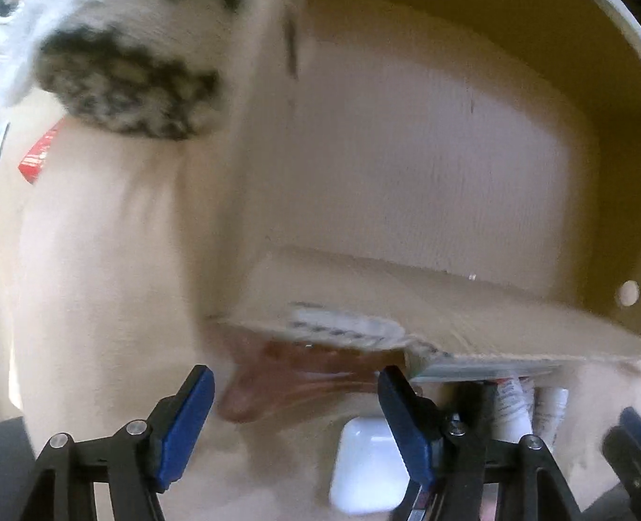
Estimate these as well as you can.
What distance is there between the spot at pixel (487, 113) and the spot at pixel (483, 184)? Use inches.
2.2
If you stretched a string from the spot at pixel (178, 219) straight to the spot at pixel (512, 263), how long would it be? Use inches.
8.2
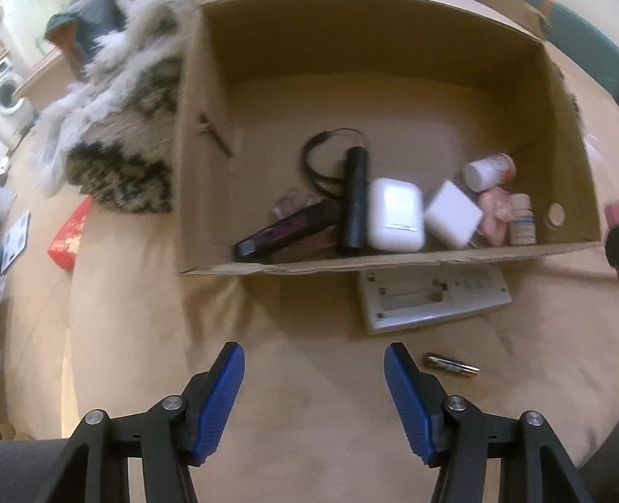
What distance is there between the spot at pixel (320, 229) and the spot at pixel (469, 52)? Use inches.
8.3
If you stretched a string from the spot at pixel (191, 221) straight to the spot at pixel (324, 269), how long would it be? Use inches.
2.8
